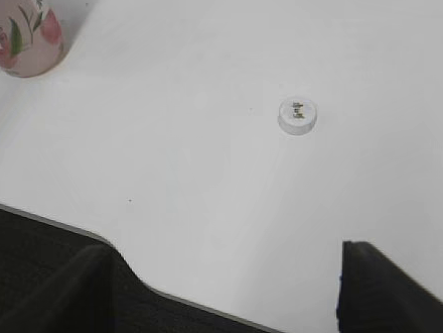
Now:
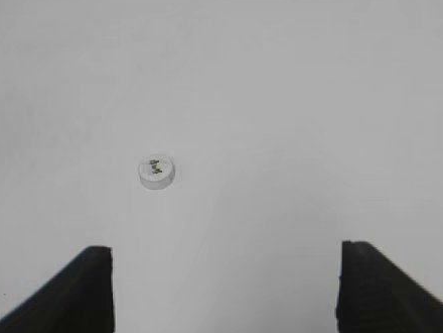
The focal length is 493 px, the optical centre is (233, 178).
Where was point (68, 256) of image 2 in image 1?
[193, 181]
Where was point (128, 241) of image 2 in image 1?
[253, 182]
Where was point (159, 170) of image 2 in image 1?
[301, 115]
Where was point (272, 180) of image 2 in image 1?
[421, 156]
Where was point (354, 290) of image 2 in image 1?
on the gripper
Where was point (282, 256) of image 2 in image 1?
[412, 243]
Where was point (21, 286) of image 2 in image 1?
[144, 197]
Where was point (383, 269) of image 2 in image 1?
on the gripper
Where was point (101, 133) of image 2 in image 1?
[248, 61]
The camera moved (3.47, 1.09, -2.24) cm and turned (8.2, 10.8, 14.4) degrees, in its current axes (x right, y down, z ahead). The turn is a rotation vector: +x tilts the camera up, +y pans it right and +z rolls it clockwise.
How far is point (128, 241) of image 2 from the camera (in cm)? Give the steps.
In image 1: (253, 182)
Lens distortion: small
With the camera's turn undone = (253, 182) rotated by (-8.2, -10.8, -14.4) degrees = (169, 260)
Parallax in x = 169 − 128 = 41 px
Pixels from centre = 169 − 233 = -64 px
Depth = (focal length × move right − pixels from centre × move ahead) / parallax = (493 × 3.47 − (-64) × (-2.24)) / 41 = (1710.71 − 143.36) / 41 = 1567.35 / 41 = 38.2 cm
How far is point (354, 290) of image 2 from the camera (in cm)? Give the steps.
In image 1: it moves with the camera, so can't triangulate
Depth by eye ≈ 10.8 cm
